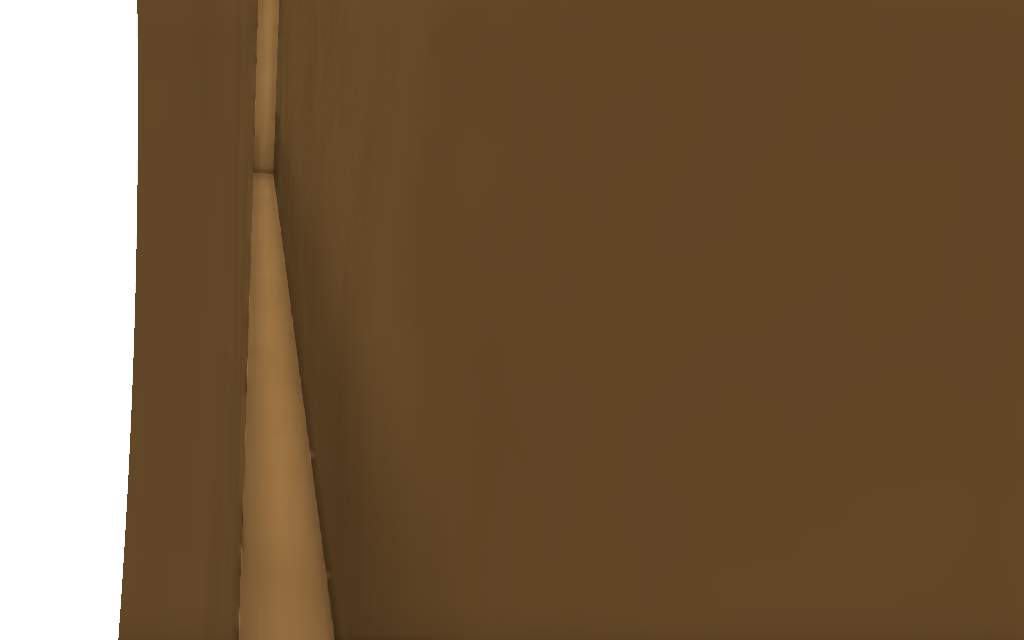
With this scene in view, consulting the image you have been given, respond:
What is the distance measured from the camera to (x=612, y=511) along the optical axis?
237mm

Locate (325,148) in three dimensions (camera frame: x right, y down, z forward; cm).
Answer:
(-26.8, -24.7, 122.8)

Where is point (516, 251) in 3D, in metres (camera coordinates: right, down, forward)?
(0.002, -0.026, 0.329)

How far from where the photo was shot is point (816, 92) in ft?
0.511

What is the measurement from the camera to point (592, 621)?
0.248 meters

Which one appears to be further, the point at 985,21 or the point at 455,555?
the point at 455,555

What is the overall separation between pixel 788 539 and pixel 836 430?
0.084 ft

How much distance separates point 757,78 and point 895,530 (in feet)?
0.302

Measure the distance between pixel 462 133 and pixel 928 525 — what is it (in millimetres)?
329

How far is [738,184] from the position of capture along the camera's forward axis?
0.180 meters

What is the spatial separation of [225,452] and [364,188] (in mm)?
702

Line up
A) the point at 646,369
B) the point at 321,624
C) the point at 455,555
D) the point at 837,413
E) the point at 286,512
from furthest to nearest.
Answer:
the point at 286,512 → the point at 321,624 → the point at 455,555 → the point at 646,369 → the point at 837,413

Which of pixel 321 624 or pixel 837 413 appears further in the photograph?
pixel 321 624

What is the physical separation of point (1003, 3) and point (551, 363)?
0.188m

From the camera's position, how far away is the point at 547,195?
0.297 meters

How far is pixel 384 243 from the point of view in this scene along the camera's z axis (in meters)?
0.658

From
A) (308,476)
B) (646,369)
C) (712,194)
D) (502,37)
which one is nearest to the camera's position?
(712,194)

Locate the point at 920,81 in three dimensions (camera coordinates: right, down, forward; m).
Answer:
(0.063, -0.037, 0.131)

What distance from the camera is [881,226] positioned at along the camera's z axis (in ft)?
0.455

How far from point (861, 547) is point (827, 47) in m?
0.087

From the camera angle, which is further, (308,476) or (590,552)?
(308,476)

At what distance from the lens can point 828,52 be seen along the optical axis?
0.501ft

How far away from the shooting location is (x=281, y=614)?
37.47 inches
